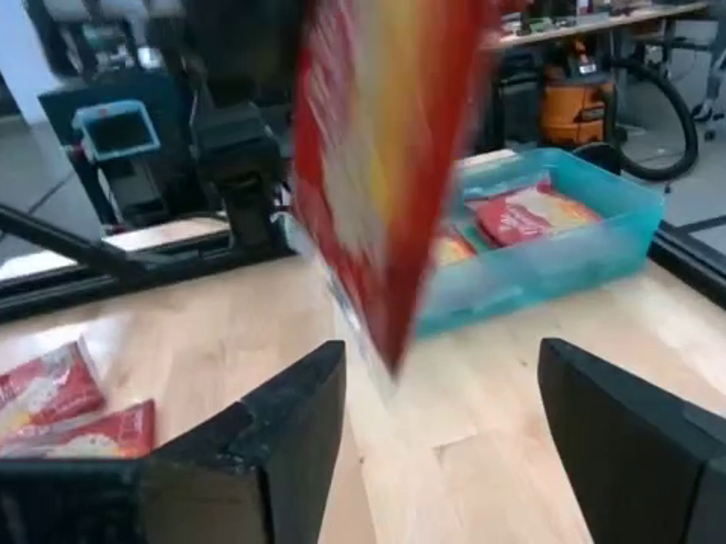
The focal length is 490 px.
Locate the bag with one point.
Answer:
[392,166]

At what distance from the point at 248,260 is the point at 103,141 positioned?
208.2 cm

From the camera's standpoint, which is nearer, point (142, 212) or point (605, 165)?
point (605, 165)

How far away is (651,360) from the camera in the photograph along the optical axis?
0.33 metres

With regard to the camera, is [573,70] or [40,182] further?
[40,182]

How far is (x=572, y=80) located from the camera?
2.68 metres

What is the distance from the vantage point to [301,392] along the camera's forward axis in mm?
78

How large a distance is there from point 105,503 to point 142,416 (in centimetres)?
36.7

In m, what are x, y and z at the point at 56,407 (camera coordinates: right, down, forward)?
(-0.234, 0.104, 0.387)

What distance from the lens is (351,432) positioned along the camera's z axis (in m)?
0.33

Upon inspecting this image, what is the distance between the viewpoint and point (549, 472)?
0.903 feet

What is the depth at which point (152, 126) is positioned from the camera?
90.70 inches

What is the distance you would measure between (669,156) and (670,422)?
10.119 feet

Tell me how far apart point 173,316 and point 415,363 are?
0.26 m

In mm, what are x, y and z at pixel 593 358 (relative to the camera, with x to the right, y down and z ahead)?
(44, 17, 90)

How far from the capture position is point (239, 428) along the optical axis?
0.07m

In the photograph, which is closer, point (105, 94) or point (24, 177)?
point (105, 94)

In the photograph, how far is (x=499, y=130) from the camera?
270.0 cm
